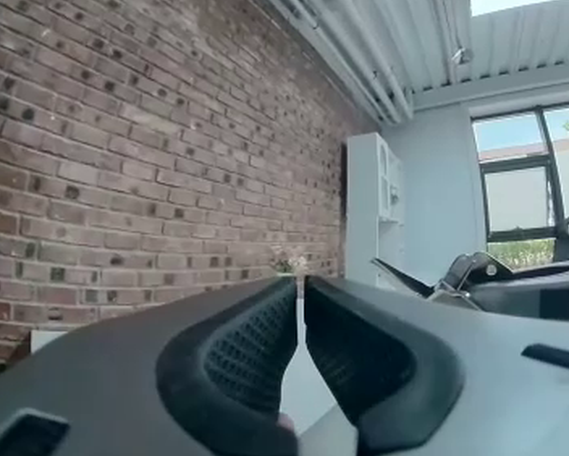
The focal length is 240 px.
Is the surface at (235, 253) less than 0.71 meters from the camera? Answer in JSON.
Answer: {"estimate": false}
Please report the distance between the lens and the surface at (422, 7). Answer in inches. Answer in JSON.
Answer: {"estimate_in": 52.4}
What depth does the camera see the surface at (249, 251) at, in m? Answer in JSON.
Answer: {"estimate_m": 1.212}
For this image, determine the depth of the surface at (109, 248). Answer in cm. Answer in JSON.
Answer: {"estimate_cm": 72.0}
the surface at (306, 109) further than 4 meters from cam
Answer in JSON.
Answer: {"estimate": false}
